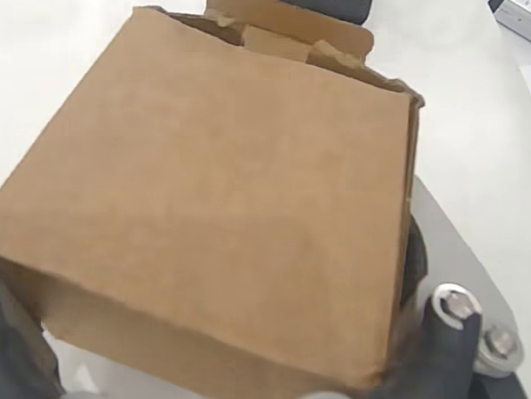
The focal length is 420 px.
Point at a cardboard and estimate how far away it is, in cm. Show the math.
Pixel: (206, 221)
Edges: (46, 127), (402, 253)
Size in pixels = √((402 − 46)² + (253 − 127)²) = 378 px
Physical size ≈ 8.8 cm
Distance from the camera = focal length × physical size / size in pixels = 420 × 8.8 / 378 = 9.8 cm
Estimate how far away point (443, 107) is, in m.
0.21
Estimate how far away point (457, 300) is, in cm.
8.2
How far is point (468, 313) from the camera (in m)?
0.08
